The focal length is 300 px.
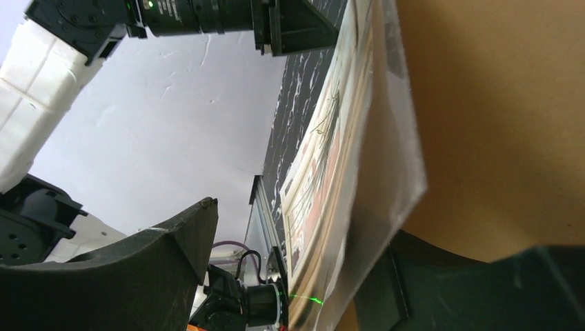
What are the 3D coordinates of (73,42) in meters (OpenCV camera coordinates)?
(-0.201, -0.115, 0.270)

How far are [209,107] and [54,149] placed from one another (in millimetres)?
303

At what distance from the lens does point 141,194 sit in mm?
667

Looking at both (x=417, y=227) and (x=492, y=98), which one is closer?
(x=492, y=98)

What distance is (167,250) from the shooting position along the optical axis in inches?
3.52

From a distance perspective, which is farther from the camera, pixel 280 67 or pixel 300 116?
pixel 280 67

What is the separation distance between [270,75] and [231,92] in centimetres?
8.2

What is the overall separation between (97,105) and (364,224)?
1.937 ft

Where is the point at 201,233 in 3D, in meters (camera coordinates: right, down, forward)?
(-0.037, 0.026, 0.122)

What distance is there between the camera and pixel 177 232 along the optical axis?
0.096 metres

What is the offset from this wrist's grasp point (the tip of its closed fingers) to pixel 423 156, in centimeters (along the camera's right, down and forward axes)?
(10.2, -2.7, 6.6)

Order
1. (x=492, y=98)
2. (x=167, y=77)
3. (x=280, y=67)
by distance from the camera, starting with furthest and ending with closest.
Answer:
(x=280, y=67), (x=167, y=77), (x=492, y=98)

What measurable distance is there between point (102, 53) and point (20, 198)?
19.7 cm

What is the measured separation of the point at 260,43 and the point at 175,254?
262mm

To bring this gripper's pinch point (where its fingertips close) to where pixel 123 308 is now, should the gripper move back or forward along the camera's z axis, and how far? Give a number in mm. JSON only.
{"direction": "back", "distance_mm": 84}

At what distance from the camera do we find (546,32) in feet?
0.471

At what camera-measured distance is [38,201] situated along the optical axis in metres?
0.346

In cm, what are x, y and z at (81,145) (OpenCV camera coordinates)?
(-40.7, -4.5, 57.1)

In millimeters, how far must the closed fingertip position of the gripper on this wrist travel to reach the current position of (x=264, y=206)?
507

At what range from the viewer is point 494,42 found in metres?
0.168

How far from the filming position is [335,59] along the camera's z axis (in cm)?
34.7

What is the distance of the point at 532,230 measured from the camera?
5.68 inches

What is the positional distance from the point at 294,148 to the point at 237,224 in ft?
1.263

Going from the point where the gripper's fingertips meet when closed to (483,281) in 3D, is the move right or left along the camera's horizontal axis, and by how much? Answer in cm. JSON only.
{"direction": "right", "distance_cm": 3.6}

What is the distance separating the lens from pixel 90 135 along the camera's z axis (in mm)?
565

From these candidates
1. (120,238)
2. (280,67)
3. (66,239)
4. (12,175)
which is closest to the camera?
(12,175)

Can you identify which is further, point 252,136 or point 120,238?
point 252,136
